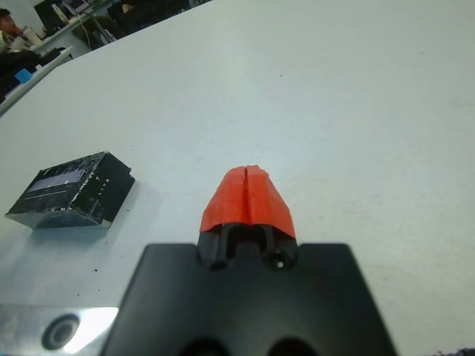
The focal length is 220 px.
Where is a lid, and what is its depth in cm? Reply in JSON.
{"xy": [70, 188], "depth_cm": 16.6}
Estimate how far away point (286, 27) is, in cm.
30.4
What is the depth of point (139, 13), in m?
2.357
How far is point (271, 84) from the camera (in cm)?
22.6
